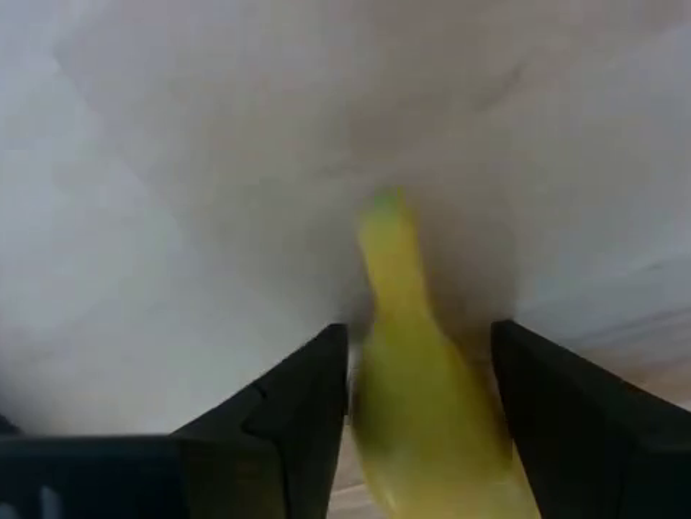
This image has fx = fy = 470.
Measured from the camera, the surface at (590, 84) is 7.9 cm away.
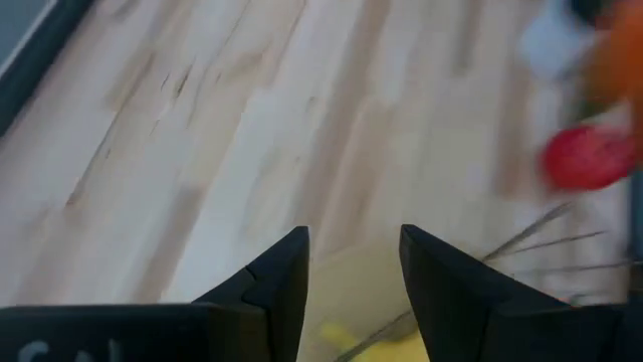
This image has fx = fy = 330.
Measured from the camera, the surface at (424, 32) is 45.6 cm away.
